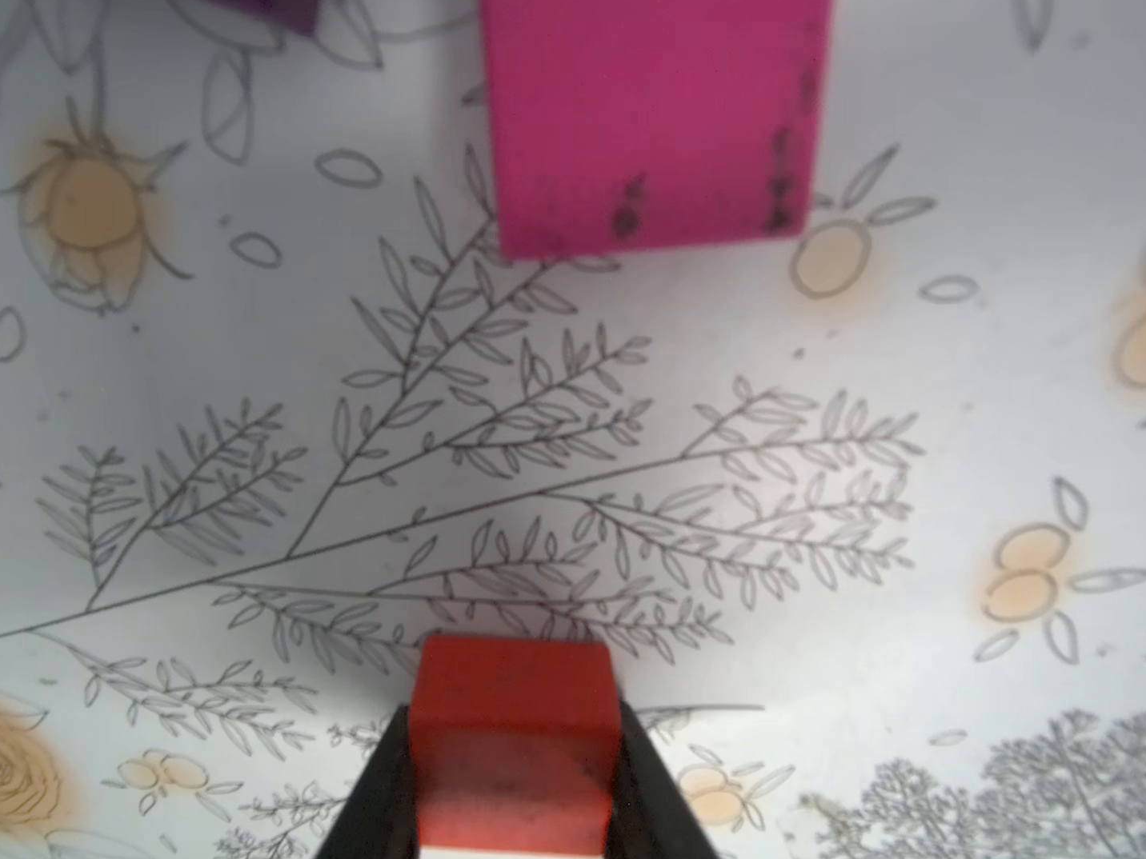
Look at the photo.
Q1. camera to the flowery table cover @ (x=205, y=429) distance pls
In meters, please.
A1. 0.078

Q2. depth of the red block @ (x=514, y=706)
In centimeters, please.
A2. 8.1

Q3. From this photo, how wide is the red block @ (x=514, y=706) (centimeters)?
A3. 3.0

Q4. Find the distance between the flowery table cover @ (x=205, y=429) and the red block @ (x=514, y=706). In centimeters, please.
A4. 5.9

